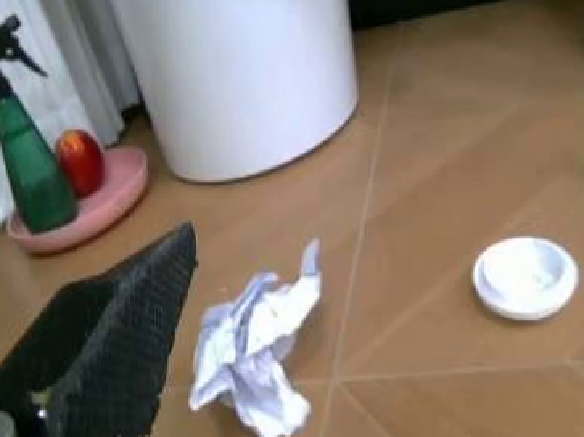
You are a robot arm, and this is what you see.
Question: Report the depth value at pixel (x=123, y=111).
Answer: 117.2 centimetres

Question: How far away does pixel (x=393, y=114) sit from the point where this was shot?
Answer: 84.6 centimetres

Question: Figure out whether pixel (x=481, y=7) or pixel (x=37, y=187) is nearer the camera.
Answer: pixel (x=37, y=187)

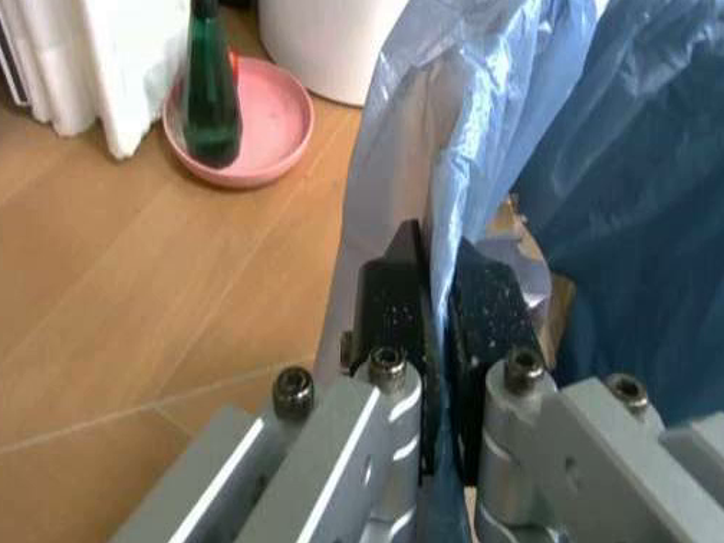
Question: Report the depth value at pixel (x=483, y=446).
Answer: 9.1 centimetres

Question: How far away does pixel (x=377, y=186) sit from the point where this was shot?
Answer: 15.0 centimetres

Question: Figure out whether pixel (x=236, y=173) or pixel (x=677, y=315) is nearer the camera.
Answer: pixel (x=677, y=315)

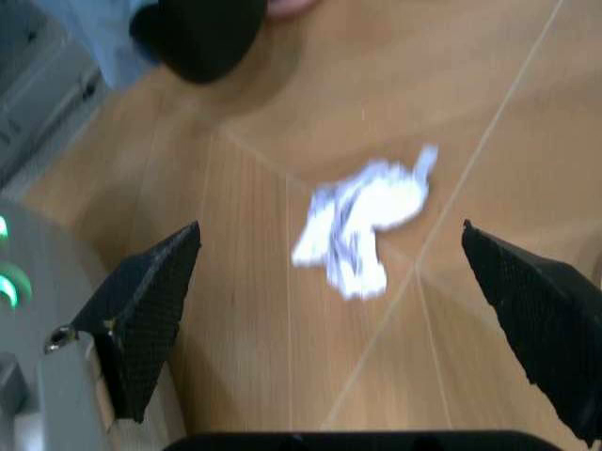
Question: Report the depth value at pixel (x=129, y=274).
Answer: 8.5 centimetres

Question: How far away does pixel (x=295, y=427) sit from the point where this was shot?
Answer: 31.8 centimetres

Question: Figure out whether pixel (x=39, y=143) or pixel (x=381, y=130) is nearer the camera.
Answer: pixel (x=381, y=130)

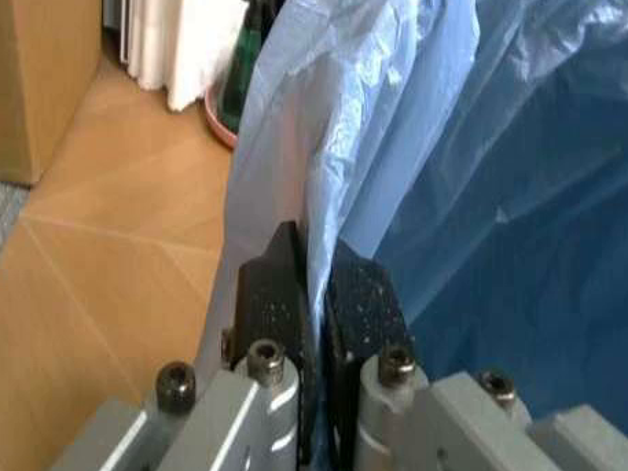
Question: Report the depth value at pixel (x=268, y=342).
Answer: 9.1 centimetres

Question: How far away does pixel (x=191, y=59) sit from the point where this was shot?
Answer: 84.4 centimetres

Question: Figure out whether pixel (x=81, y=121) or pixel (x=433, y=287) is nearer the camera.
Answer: pixel (x=433, y=287)

